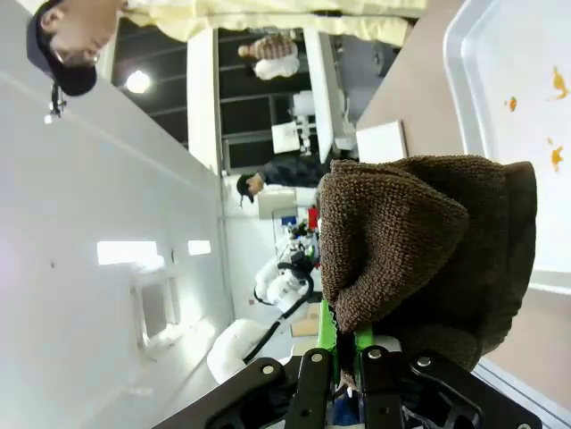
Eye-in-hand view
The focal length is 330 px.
Given the brown cloth at [419, 240] and point [211, 239], the farther one from the lens is point [211, 239].
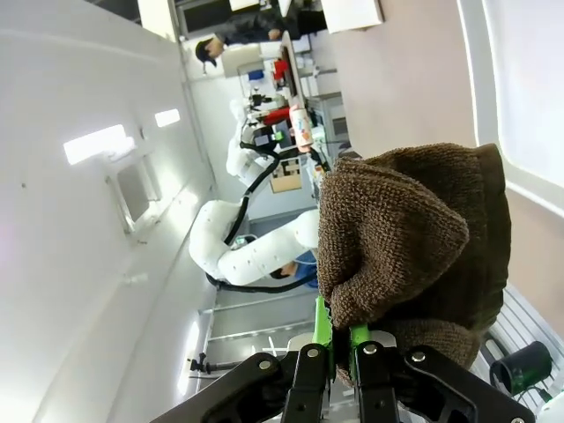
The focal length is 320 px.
Given point [552, 181] and the brown cloth at [405, 239], the farther one from the lens is point [552, 181].
